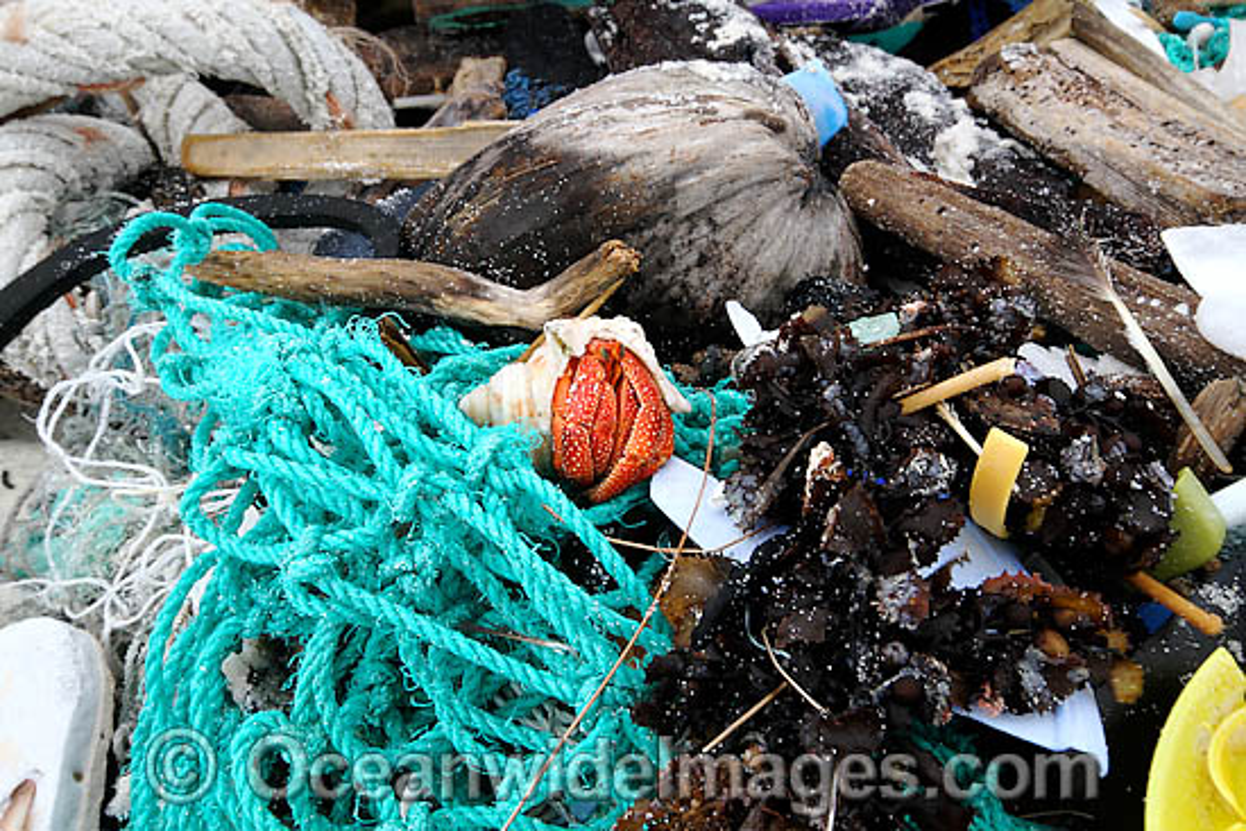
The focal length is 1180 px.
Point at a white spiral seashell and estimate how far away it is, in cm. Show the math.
Pixel: (544, 372)
Edge pixels: (463, 410), (649, 343)
Size in the image = sqrt((649 - 463)^2 + (410 - 343)^2) = 198 px
Physical size: about 8.9 cm
Distance from the camera = focal length * physical size / size in the image = 1180 * 8.9 / 198 = 53.0 cm
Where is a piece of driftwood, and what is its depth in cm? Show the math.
Pixel: (422, 286)
Edge pixels: (191, 272), (626, 277)
Size in the image = sqrt((626 - 191)^2 + (277 - 272)^2) = 435 px
Physical size: about 22.2 cm
Distance from the camera = focal length * physical size / size in the image = 1180 * 22.2 / 435 = 60.2 cm
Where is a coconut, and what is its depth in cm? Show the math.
Pixel: (653, 193)
Edge pixels: (413, 211), (834, 189)
Size in the image = sqrt((834 - 413)^2 + (211 - 189)^2) = 422 px
Physical size: about 23.1 cm
Distance from the camera = focal length * physical size / size in the image = 1180 * 23.1 / 422 = 64.6 cm
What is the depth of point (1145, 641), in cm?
48.7
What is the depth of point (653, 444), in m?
0.520
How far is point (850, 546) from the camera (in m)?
0.442
